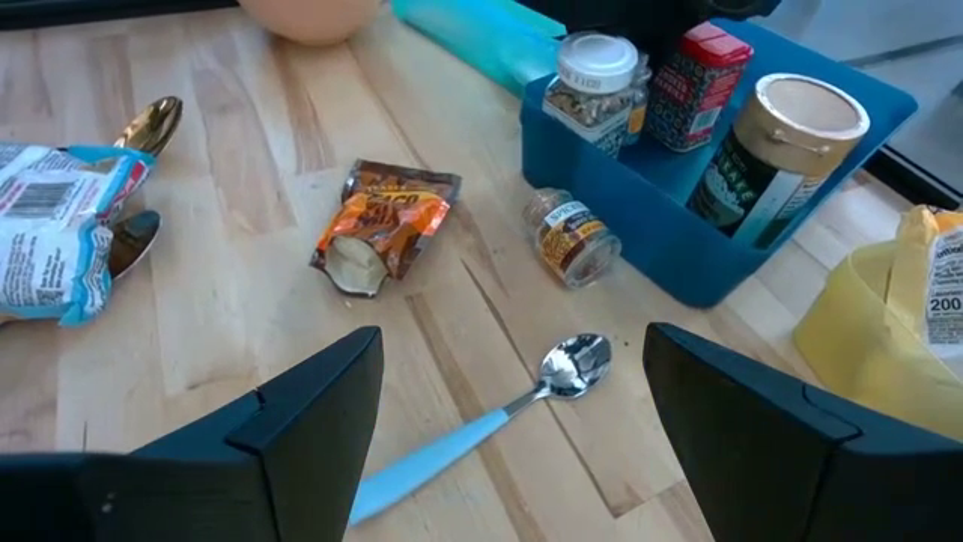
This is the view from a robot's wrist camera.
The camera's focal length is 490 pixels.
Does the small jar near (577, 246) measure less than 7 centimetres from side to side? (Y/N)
Y.
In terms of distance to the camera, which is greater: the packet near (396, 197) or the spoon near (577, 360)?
The packet.
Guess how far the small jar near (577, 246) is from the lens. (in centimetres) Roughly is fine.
28 centimetres.
